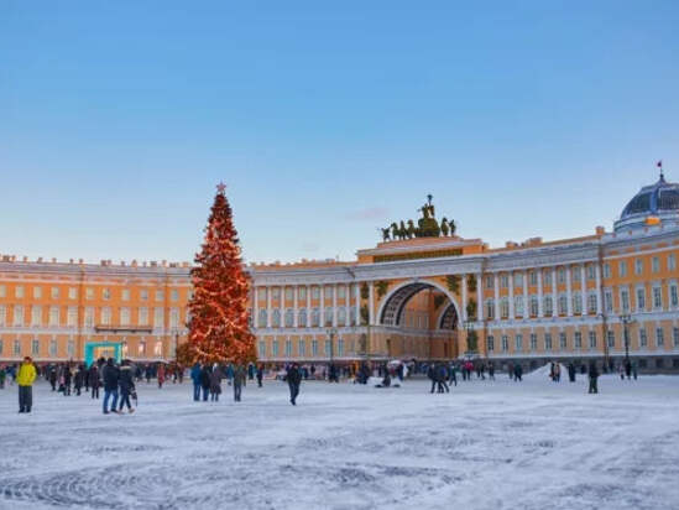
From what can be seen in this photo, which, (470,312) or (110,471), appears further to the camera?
(470,312)

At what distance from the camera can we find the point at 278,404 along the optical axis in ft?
88.8

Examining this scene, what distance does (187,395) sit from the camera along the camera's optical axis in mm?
35154

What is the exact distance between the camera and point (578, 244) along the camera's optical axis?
70947 millimetres

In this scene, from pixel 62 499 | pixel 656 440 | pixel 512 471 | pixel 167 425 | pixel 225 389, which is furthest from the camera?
pixel 225 389

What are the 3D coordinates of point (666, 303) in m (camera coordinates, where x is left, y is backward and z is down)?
(-27.49, -64.23, 4.12)

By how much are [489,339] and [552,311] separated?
24.0 feet

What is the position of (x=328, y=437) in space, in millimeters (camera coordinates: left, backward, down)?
(218, -15099, 3584)

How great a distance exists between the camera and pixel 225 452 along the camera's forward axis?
12862 mm

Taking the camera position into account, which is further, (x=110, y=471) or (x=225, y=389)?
(x=225, y=389)

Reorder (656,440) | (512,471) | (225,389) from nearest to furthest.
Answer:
(512,471) → (656,440) → (225,389)

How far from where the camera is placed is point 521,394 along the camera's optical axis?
32436 mm

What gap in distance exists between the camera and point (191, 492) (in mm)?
9234

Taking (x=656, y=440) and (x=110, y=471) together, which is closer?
(x=110, y=471)

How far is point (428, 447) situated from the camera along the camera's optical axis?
1342 centimetres

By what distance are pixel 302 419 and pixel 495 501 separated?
11.6 meters

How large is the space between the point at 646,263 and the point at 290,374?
49.7 metres

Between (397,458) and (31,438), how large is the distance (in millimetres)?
7493

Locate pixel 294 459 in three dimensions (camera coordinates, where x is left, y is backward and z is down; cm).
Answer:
(69, -1189, 316)

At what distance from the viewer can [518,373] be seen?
52798 mm

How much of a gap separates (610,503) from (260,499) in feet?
12.8

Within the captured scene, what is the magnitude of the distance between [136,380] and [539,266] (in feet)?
127

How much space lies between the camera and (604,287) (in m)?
69.8
